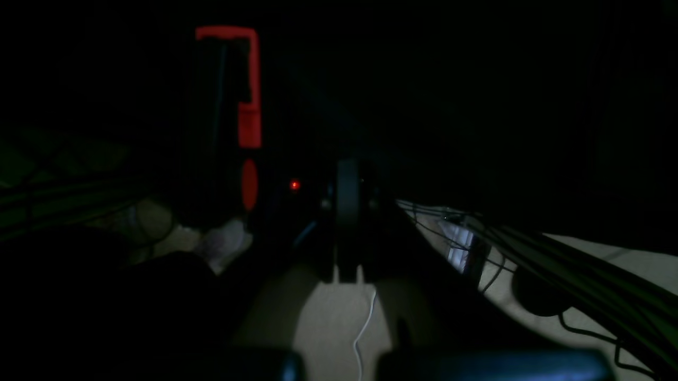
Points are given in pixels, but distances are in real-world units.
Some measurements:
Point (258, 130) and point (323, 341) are 105.8 cm apart.
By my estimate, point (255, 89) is 13.6 cm from the camera.
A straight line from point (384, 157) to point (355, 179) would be 5.5 cm long.
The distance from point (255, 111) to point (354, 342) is 106.1 cm.
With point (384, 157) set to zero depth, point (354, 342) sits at 88.0 cm.
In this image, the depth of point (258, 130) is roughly 14.4 cm.
